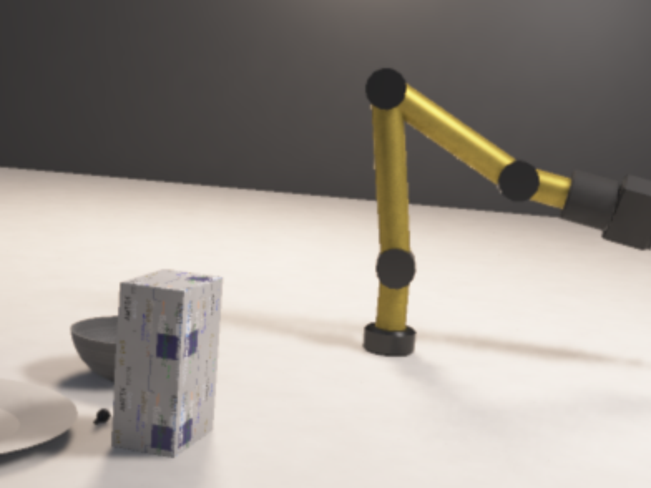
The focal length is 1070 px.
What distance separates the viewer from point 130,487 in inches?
36.53

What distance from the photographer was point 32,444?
965mm

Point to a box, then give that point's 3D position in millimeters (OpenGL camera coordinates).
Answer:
(166, 361), at (-148, -110, -997)

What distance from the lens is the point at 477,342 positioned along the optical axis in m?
1.596

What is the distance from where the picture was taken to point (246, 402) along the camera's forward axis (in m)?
1.202

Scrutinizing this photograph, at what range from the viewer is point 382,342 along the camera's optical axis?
146.0 cm

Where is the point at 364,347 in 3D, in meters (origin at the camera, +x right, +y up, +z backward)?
(0.054, -0.144, -1.484)

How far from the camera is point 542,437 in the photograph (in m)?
1.164

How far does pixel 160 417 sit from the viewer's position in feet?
3.299

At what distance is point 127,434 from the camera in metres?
1.018

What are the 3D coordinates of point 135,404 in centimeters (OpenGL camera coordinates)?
(-18.1, -15.2, -101.2)
